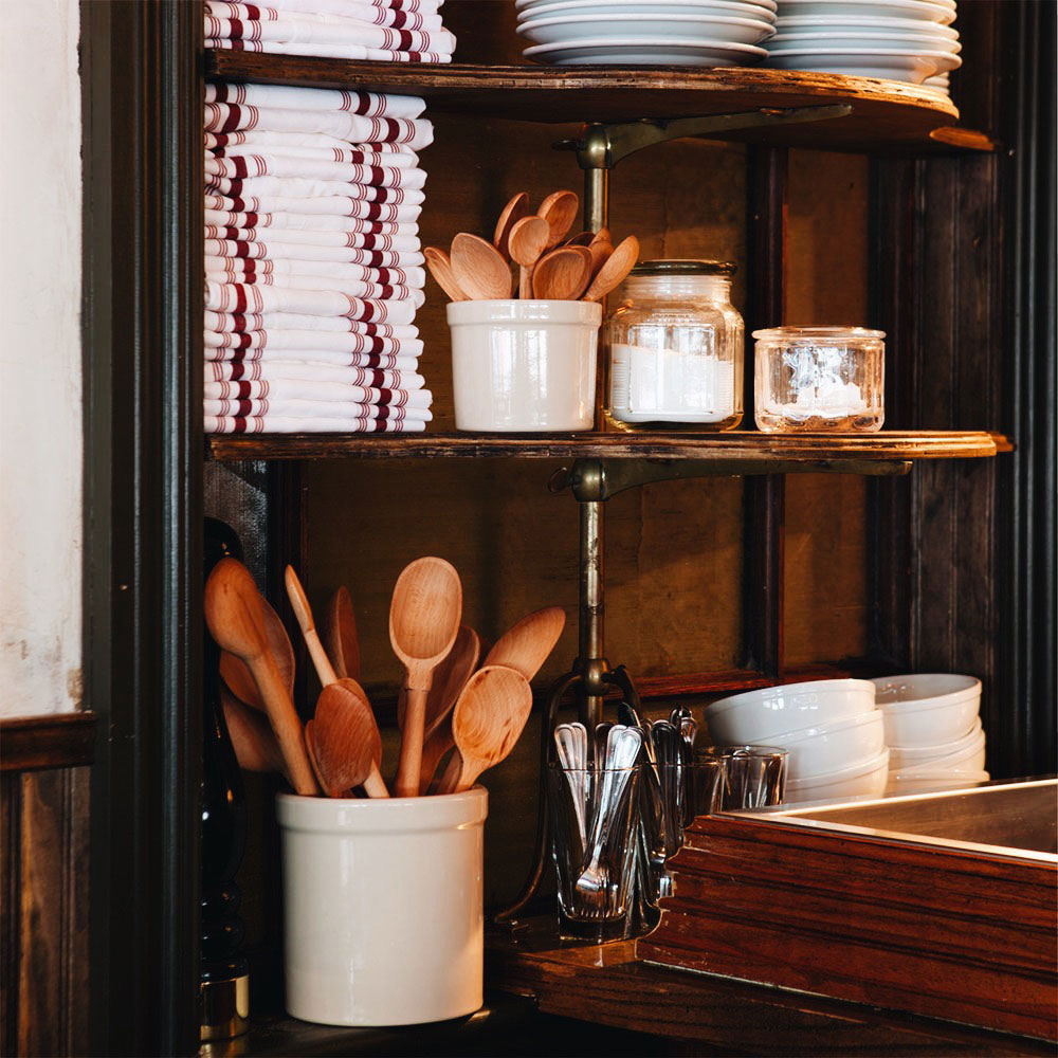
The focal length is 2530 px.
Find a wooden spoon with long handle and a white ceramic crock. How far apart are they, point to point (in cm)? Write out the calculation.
Wooden spoon with long handle: pixel (255, 652), depth ≈ 198.2 cm
White ceramic crock: pixel (382, 907), depth ≈ 200.2 cm
Offset across the image ≈ 22.5 cm
Depth offset = 200.2 − 198.2 = 2.0 cm
Distance = √(offset across the image² + depth offset²) = √(22.5² + 2.0²) = 22.6 cm
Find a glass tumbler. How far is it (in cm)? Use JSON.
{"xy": [594, 850], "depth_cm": 214.7}
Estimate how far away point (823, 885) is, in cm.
198.7
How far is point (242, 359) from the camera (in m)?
1.97
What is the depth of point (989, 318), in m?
2.53
